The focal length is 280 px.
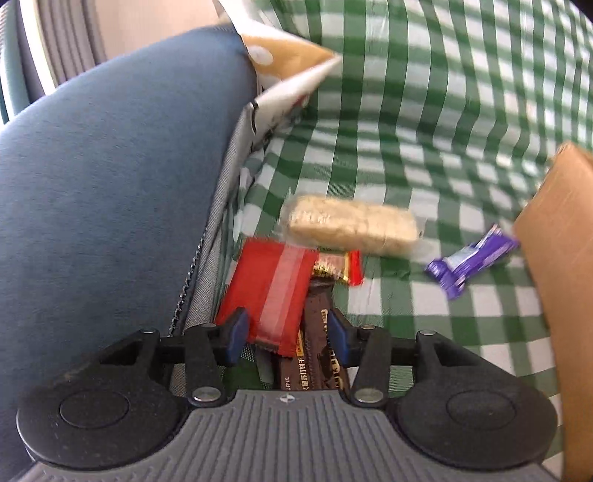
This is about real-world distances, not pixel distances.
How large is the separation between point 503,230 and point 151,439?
13.68 inches

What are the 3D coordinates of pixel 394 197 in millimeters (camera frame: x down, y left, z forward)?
(-51, -108, 265)

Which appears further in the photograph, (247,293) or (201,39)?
(201,39)

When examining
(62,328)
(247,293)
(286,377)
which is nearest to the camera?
(62,328)

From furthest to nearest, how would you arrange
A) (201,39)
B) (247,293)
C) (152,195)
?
(201,39), (247,293), (152,195)

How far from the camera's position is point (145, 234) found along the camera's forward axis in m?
0.122

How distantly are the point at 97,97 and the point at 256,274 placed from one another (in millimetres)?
157

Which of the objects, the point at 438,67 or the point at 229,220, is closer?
the point at 229,220

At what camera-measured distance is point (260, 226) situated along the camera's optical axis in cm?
24.8

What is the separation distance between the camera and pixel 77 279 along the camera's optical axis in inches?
3.23

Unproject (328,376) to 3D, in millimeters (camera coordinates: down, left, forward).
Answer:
(78, -24, 154)

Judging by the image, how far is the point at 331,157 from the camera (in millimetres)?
312

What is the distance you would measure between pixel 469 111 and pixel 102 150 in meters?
0.435

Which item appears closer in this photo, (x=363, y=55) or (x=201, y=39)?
(x=201, y=39)

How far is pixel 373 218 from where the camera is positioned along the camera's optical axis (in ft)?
0.731

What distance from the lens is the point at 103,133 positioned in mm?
107

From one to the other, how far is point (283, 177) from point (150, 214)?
0.608 feet

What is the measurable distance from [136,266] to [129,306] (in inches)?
0.75

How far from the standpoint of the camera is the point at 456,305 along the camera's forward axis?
198 mm

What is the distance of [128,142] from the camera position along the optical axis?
0.382ft

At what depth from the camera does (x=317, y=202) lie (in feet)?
0.769

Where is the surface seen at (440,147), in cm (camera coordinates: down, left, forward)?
(-15.2, -22.7, 35.0)

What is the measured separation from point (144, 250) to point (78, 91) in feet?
0.380
